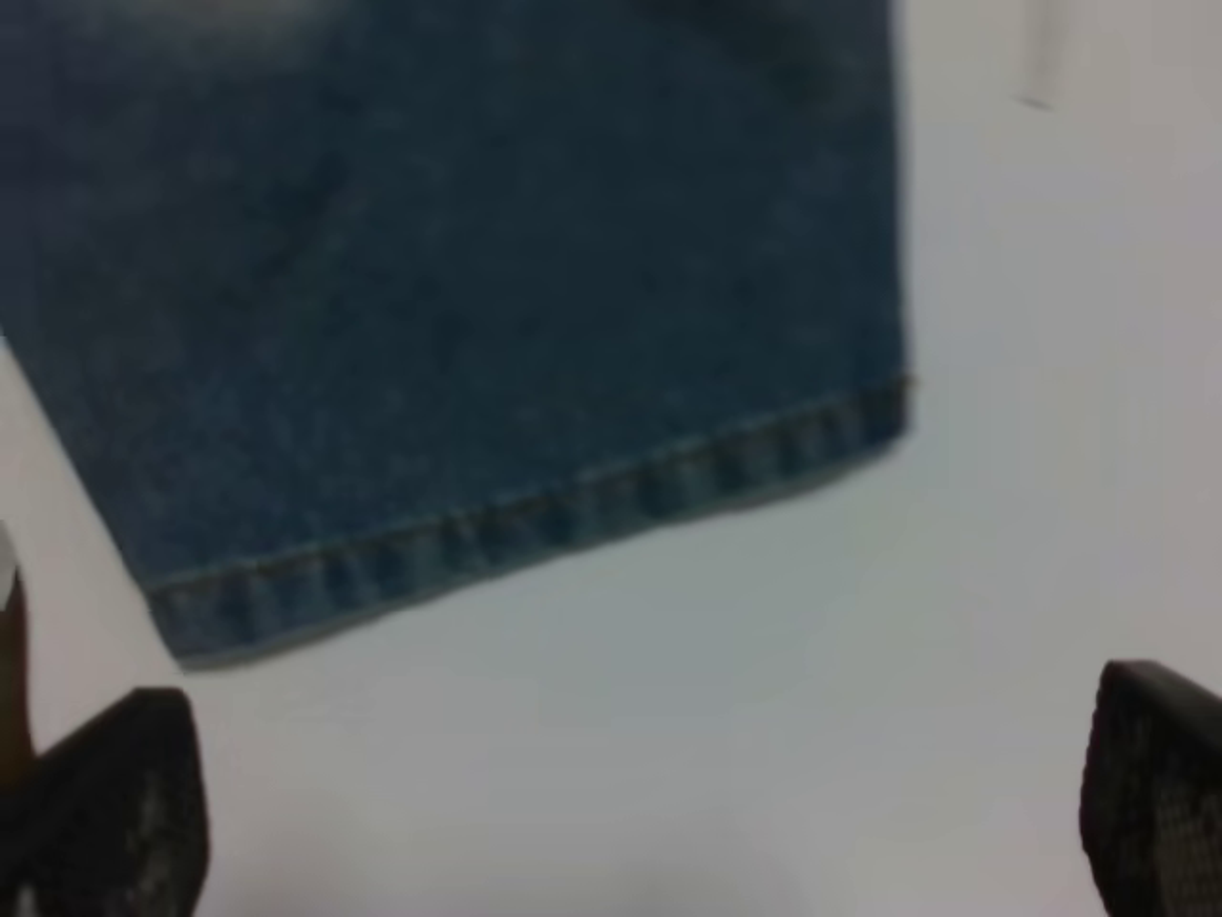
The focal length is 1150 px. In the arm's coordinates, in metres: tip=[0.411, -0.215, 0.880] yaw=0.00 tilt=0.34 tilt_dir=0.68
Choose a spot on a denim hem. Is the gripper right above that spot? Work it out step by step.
Denim hem: at (231, 612)
Going straight down, the gripper lands at: (451, 487)
Error right in the picture ≈ -0.049 m
Error up in the picture ≈ -0.024 m
Picture right, in the arm's axes = (cos(yaw), sin(yaw)) = (cos(0.00), sin(0.00)) = (1.000, 0.000)
Picture up, in the arm's axes = (-sin(yaw), cos(yaw)) = (0.000, 1.000)
Move = error right × picture right + error up × picture up = -0.049 × (1.000, 0.000) + (-0.024) × (0.000, 1.000) = (-0.049, -0.024) m
Goal = tip + move = (0.411, -0.215) + (-0.049, -0.024) = (0.362, -0.239) m
Distance to move = √((-0.049)² + (-0.024)²) = 0.055 m
Lined up (within 0.02 m)? 0.055 ≥ 0.02, so no
